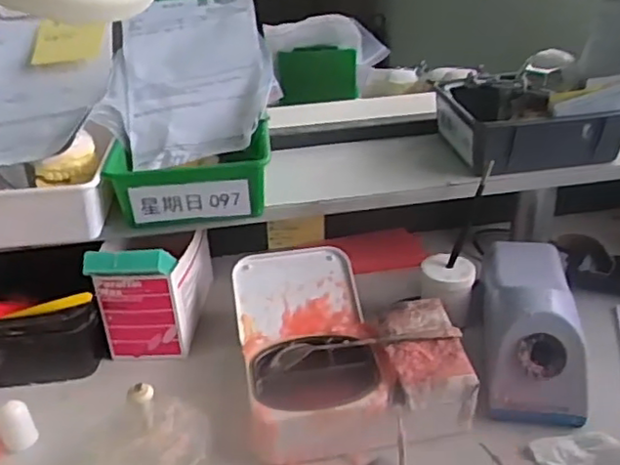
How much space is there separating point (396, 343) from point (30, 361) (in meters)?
0.359

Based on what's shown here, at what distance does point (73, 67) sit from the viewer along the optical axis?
65.7 cm

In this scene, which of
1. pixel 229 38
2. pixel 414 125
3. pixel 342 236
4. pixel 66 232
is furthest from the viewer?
pixel 342 236

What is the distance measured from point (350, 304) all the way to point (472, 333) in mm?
134

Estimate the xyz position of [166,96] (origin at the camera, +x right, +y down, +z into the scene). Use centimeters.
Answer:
(-14.8, -14.0, 67.0)

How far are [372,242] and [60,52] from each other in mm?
423

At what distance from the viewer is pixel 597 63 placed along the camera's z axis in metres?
0.664

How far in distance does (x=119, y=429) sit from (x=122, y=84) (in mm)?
356

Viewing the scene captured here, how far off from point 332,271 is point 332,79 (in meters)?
0.427

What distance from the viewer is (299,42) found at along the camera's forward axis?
3.099ft

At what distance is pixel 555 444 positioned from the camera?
1.755 ft

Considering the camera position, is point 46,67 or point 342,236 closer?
point 46,67

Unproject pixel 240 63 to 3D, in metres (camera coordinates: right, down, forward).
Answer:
(-0.071, -0.173, 0.662)

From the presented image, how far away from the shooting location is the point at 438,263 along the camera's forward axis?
671 mm

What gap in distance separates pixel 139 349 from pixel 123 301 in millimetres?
62

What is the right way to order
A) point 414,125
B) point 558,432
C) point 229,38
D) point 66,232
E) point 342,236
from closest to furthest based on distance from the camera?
point 558,432
point 66,232
point 229,38
point 414,125
point 342,236

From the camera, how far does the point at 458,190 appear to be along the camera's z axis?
2.126 ft

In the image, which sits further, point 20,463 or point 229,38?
point 229,38

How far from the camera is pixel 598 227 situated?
0.832 m

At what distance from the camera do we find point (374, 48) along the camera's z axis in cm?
97.6

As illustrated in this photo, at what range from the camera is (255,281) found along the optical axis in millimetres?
671

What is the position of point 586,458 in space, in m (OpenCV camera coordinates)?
(0.225, 0.184, 0.522)

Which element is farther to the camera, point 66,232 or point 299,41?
point 299,41
